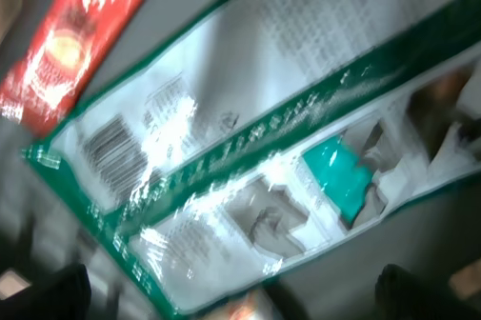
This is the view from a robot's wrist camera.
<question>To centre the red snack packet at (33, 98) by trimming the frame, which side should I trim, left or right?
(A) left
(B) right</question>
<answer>B</answer>
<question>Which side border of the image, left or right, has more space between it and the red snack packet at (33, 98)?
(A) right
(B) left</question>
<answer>A</answer>
